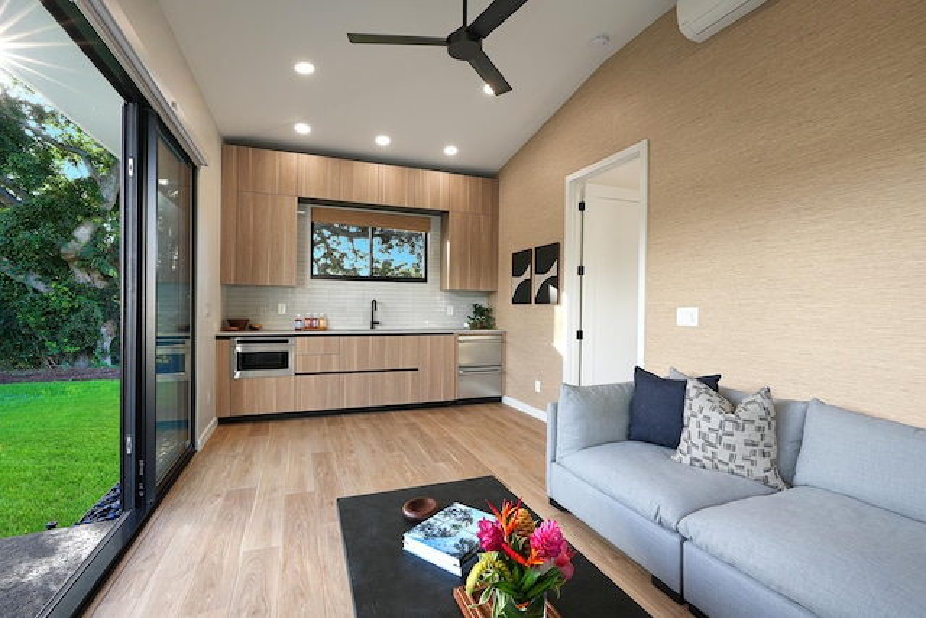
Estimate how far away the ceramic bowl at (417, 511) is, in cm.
152.2
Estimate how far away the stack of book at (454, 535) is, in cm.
129.4
